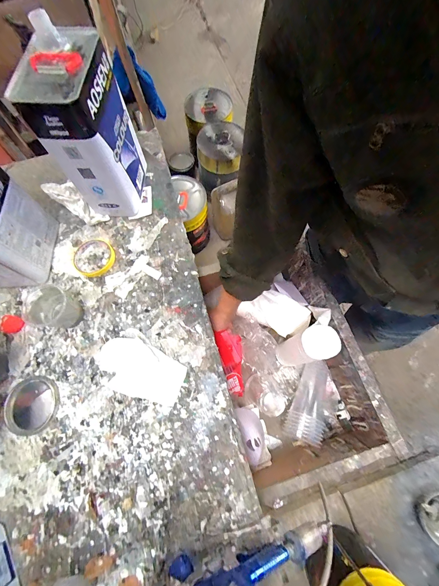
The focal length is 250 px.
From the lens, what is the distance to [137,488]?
41.5cm

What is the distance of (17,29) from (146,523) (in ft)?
3.565

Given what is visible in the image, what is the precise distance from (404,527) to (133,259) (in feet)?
4.904

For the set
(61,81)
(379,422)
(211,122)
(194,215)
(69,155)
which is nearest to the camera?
(61,81)

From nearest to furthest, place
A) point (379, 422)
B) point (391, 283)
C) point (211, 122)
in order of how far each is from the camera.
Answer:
point (391, 283), point (379, 422), point (211, 122)

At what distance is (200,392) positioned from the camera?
0.460m

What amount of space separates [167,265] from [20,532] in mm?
502

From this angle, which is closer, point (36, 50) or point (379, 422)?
point (36, 50)

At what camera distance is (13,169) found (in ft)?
2.017

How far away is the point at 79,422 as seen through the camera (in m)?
0.449

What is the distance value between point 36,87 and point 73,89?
51mm

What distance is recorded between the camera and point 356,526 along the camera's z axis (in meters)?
1.040

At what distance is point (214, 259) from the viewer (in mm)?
1319

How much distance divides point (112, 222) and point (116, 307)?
207 mm

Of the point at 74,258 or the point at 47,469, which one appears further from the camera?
the point at 74,258

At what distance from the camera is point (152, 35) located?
2003mm

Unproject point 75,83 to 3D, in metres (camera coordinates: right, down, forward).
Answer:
(-0.204, -0.297, 0.359)

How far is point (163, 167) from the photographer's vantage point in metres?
0.630

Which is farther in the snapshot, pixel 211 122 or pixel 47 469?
pixel 211 122

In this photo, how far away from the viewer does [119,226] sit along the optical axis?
579 mm

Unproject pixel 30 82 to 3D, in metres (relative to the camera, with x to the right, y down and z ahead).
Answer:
(-0.264, -0.294, 0.355)

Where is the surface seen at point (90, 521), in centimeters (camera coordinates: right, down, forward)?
(-20.5, 36.2, 40.7)

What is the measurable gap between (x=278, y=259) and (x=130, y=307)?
0.992ft
